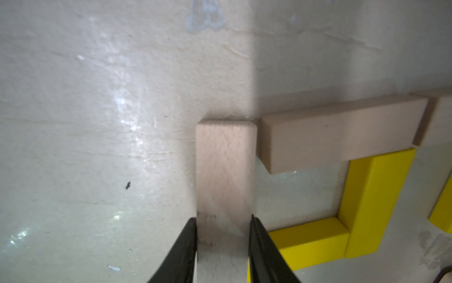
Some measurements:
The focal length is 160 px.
Work out how the tool tip must move in its own frame to touch the yellow bars @ (377, 196). [m]

0.103 right, 0.009 up and 0.018 forward

